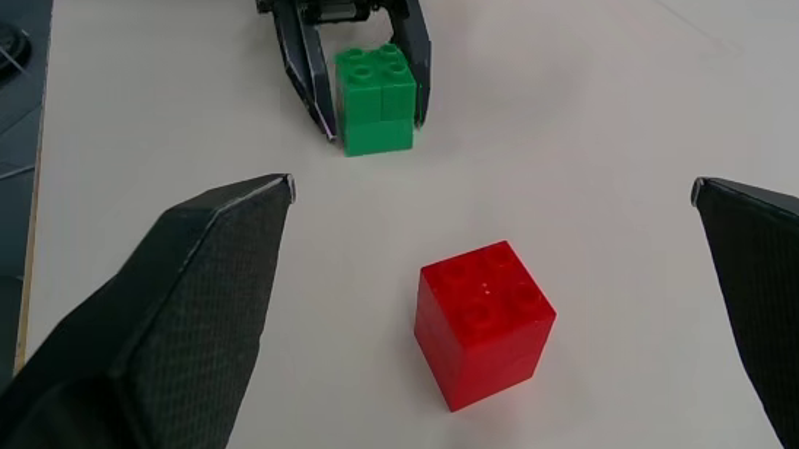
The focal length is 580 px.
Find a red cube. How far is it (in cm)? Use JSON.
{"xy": [484, 321], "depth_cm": 15.9}
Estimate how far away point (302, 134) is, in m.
0.26
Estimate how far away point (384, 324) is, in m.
0.19
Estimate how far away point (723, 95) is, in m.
0.33
